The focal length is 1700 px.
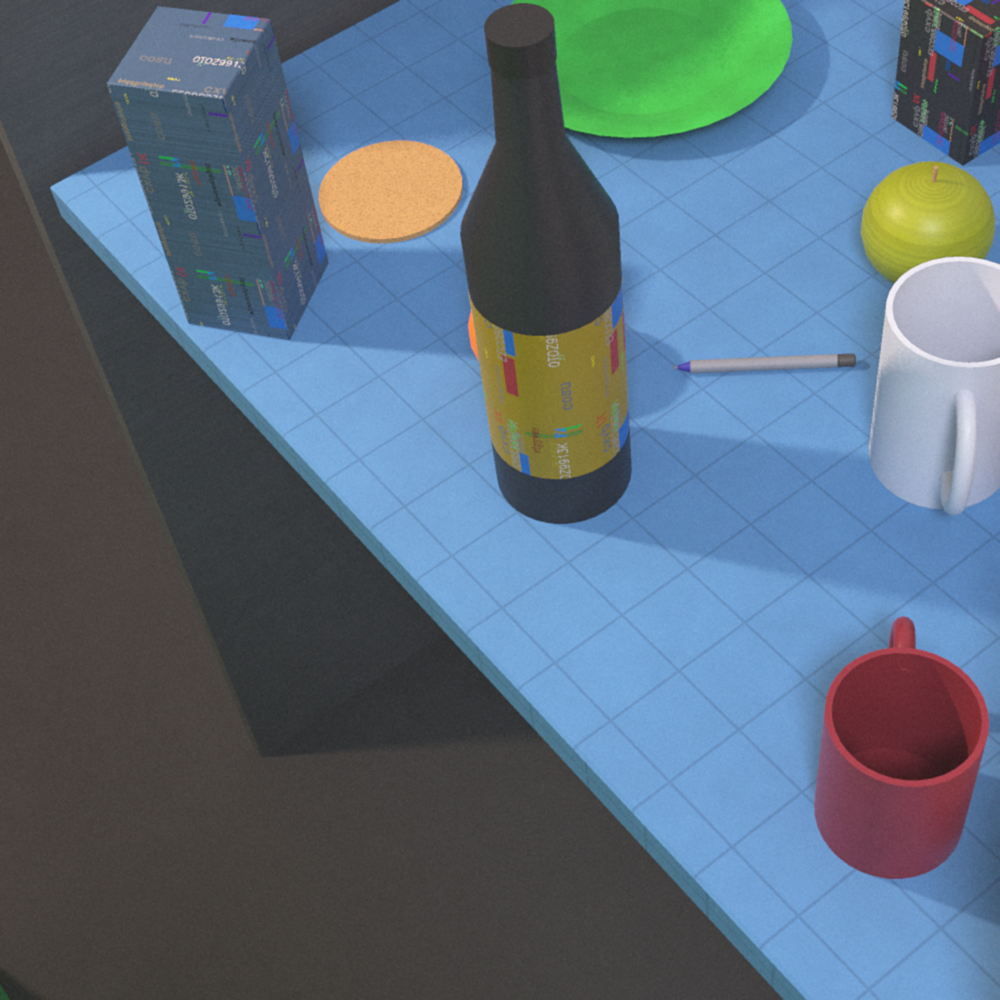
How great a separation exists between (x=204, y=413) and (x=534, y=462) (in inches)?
22.64

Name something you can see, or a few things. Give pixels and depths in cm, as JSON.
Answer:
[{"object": "pen", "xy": [768, 363], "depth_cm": 98.1}]

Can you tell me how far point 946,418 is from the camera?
0.858 meters

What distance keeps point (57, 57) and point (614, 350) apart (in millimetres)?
484

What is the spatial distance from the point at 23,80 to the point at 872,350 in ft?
1.868

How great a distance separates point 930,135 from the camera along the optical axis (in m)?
1.086

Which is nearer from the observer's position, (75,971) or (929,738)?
(929,738)

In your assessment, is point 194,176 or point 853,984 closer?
point 853,984

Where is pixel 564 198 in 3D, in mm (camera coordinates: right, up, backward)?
(29, 136, -771)

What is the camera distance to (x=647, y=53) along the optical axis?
1.168 metres

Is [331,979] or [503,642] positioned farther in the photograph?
[331,979]

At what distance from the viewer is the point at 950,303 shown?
89.4 cm

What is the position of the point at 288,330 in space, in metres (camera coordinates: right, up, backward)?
(-0.128, 0.103, -1.031)

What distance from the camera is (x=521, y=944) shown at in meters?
1.626

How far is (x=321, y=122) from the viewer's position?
1.162 metres

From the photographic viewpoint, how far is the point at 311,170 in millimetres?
1132

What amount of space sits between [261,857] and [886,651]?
1073 mm

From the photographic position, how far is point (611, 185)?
1.096 meters
